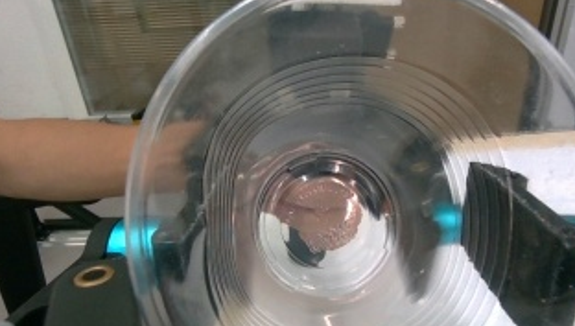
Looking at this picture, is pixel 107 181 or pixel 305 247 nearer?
pixel 305 247

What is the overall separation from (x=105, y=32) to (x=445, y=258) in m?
2.319

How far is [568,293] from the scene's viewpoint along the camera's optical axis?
6.7cm

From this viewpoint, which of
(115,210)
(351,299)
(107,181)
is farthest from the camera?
(115,210)

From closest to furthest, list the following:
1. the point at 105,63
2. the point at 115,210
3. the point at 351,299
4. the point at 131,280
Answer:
the point at 131,280
the point at 351,299
the point at 115,210
the point at 105,63

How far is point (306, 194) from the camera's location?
13.3 cm

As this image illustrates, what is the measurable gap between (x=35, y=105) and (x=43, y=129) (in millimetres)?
2217

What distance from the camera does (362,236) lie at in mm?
123

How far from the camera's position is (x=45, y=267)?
59.51 inches

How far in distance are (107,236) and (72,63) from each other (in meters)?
2.420

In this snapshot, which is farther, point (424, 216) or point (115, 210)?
point (115, 210)

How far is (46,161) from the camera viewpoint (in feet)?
1.330

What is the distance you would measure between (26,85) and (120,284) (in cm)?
261.7

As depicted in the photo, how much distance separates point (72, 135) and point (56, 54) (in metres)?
2.088

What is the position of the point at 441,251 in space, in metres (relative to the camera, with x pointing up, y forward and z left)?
(-0.024, 0.108, -0.042)

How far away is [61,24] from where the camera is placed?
208.7cm

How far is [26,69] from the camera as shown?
7.238 feet

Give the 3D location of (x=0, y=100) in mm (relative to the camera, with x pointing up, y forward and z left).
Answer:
(341, 2275, 1564)

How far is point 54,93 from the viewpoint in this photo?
2.264 metres

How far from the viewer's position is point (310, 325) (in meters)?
0.107

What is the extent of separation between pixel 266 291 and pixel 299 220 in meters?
0.026

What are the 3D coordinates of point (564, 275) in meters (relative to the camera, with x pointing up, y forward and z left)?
(-0.020, 0.068, -0.050)
